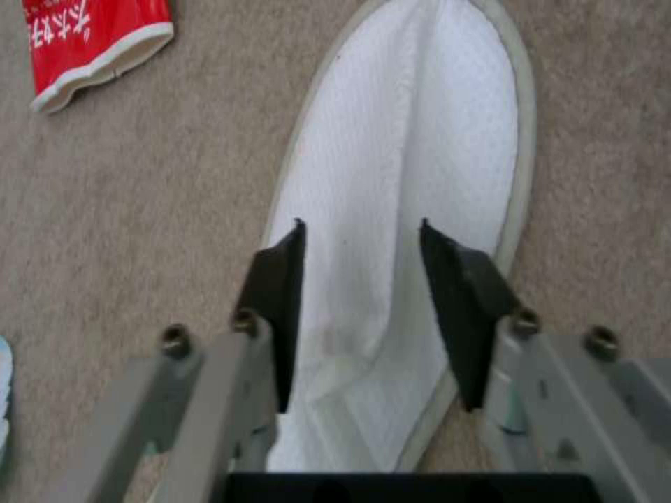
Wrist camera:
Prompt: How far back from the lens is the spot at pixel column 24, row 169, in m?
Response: 0.310

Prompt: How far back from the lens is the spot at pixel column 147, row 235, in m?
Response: 0.226

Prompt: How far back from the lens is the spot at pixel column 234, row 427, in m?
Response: 0.063

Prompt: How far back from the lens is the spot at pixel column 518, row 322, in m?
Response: 0.076

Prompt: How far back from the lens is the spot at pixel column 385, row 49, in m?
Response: 0.156

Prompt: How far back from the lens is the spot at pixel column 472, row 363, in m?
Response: 0.088

